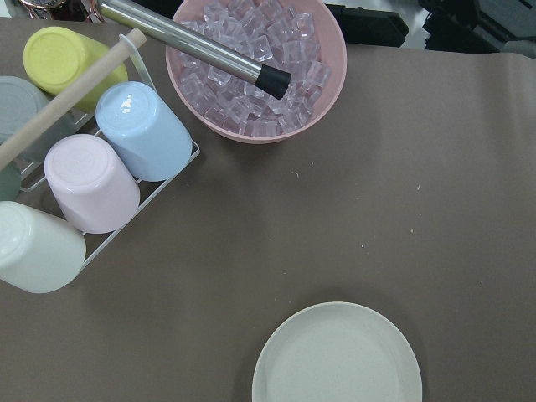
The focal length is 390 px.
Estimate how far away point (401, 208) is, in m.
0.513
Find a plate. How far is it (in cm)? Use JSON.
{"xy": [337, 352], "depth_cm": 47.1}
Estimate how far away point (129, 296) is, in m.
0.458
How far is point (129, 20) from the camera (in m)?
0.380
